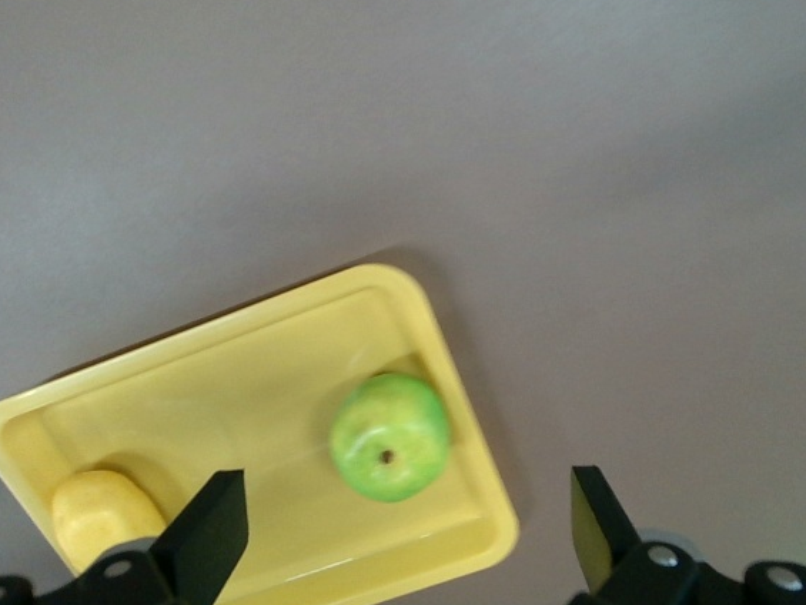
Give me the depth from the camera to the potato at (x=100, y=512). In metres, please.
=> 0.382 metres
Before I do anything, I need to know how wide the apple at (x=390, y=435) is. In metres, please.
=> 0.079 metres
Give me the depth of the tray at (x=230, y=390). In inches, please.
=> 15.9 inches
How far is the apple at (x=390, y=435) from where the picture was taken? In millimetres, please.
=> 347 millimetres
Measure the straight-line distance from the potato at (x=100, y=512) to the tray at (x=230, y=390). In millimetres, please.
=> 119 millimetres
